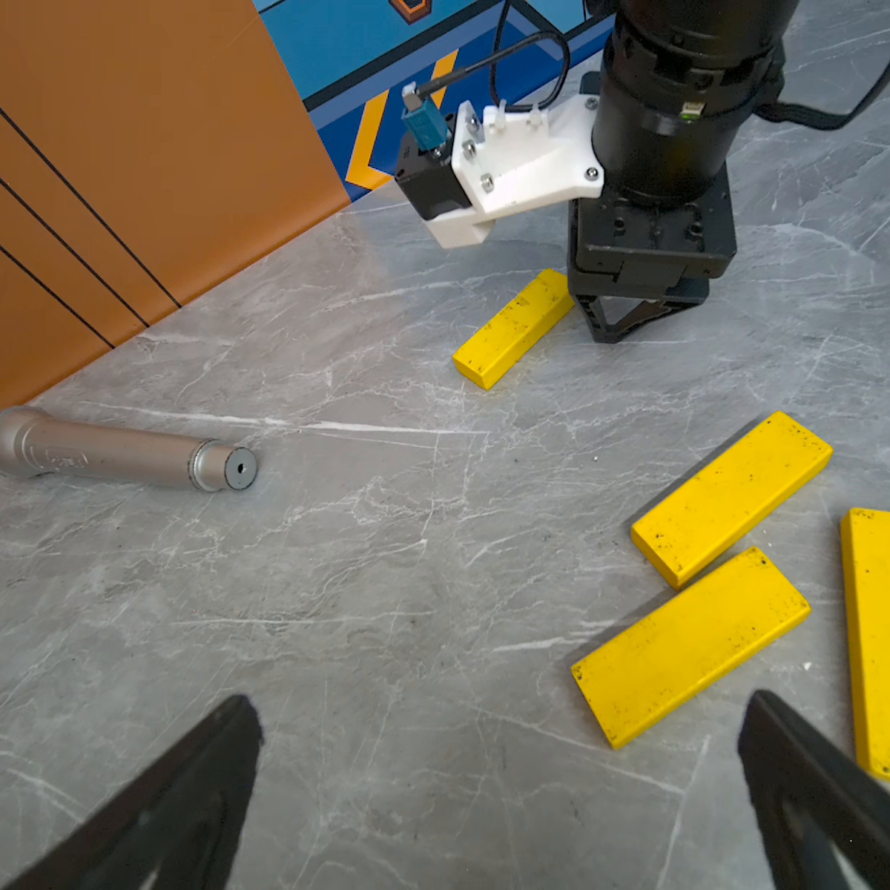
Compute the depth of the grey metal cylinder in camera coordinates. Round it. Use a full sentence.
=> Relative to the camera, the grey metal cylinder sits at a depth of 0.35 m.
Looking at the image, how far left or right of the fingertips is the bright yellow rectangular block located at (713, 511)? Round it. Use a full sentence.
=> I need to move sideways to line up with the bright yellow rectangular block located at (713, 511), and the move is 0.09 m to the right.
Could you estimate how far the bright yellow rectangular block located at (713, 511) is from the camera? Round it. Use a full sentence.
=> The bright yellow rectangular block located at (713, 511) lies at roughly 0.22 m from the camera.
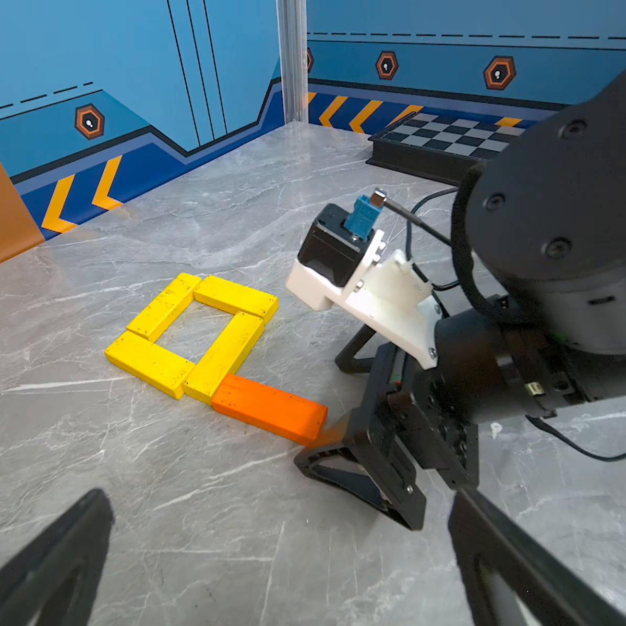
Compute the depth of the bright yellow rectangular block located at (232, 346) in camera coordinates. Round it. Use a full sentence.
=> Relative to the camera, the bright yellow rectangular block located at (232, 346) sits at a depth of 0.32 m.
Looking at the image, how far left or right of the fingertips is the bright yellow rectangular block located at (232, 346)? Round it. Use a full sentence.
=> I need to move sideways to line up with the bright yellow rectangular block located at (232, 346), and the move is 0.05 m to the left.
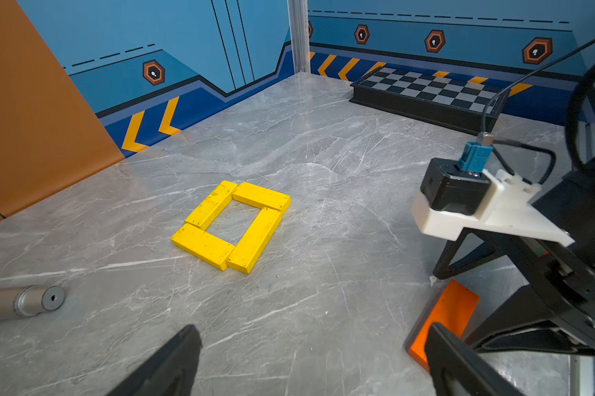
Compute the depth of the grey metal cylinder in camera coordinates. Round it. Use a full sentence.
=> Relative to the camera, the grey metal cylinder sits at a depth of 0.26 m.
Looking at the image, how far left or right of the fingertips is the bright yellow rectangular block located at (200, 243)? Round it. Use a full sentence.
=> I need to move sideways to line up with the bright yellow rectangular block located at (200, 243), and the move is 0.15 m to the left.
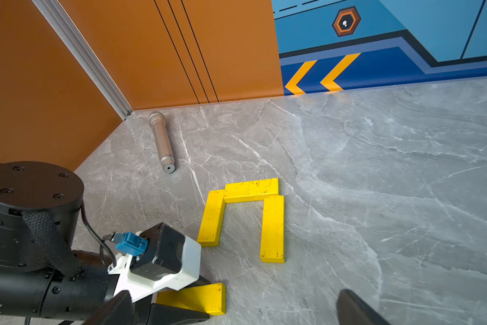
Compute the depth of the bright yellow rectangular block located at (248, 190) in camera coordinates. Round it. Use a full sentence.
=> Relative to the camera, the bright yellow rectangular block located at (248, 190) sits at a depth of 0.34 m.
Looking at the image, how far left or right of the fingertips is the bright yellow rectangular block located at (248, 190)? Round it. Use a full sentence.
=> I need to move sideways to line up with the bright yellow rectangular block located at (248, 190), and the move is 0.02 m to the right.
